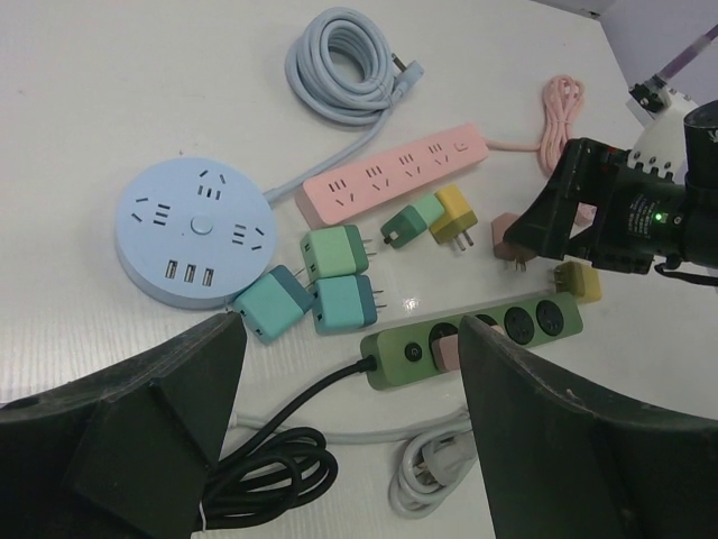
Suppose the blue round hub near (198, 224) gets carried past the pink power strip near (392, 180) to its far side. Would it go right or left across the image?
[1] left
[2] right
Answer:
[2]
Picture a shutter sliding up over the image from the bottom. Which gets covered first: the blue round hub near (198, 224) or the pinkish plug near (448, 353)?
[1] the blue round hub
[2] the pinkish plug
Answer:
[2]
If you rotated the image a half turn, which side of the green strip near (537, 338) would the blue round hub near (198, 224) be on, right or left?
[1] right
[2] left
Answer:
[1]
Which would a vertical shutter slit moving right-to-left across the frame expose first, the pink power strip near (392, 180) or the green strip near (537, 338)?
[1] the pink power strip
[2] the green strip
Answer:
[2]
